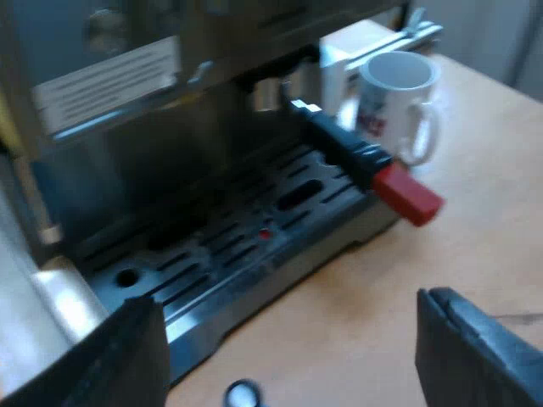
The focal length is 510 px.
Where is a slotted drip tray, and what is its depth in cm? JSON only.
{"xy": [221, 258], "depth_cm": 42.1}
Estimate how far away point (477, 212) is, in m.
0.540
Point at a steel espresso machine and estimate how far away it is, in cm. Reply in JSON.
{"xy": [181, 174], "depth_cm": 47.0}
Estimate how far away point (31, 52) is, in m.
0.215
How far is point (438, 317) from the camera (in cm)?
10.4
